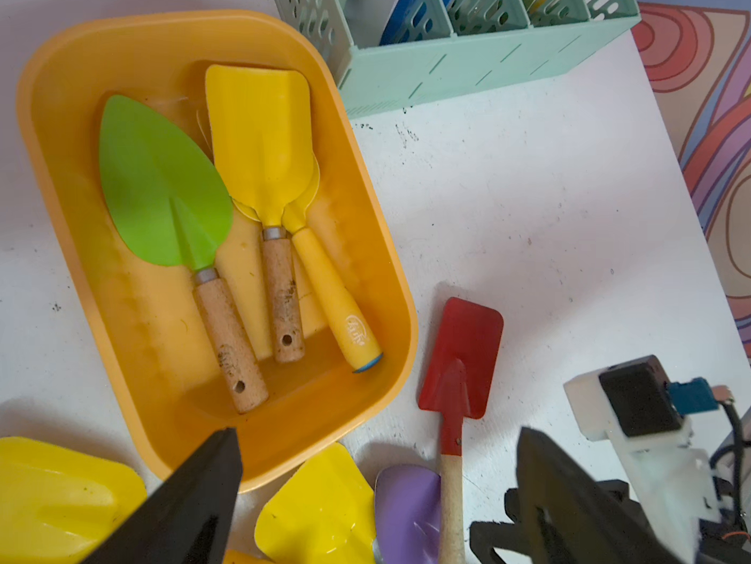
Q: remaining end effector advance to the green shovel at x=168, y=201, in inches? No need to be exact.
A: Roughly 6 inches.
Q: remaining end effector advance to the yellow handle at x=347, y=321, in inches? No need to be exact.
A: Roughly 5 inches.
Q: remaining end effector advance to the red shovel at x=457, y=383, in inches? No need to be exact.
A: Roughly 6 inches.
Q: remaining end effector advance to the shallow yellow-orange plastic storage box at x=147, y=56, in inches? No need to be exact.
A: Roughly 7 inches.
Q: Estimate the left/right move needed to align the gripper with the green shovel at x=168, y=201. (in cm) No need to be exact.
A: Maybe 13 centimetres left.
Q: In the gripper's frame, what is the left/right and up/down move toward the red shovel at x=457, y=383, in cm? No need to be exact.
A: The gripper should go 7 centimetres right and 15 centimetres down.
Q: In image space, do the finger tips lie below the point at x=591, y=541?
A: No.
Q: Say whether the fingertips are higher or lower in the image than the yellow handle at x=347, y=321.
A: In the image, the fingertips appear lower than the yellow handle at x=347, y=321.
